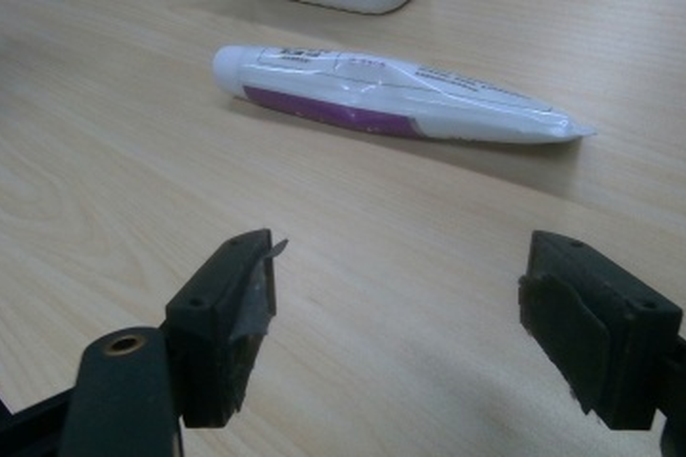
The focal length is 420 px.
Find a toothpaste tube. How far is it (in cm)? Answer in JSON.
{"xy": [366, 92], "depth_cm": 20.2}
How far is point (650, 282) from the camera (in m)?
0.147
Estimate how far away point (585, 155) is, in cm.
18.7
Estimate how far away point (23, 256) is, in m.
0.199
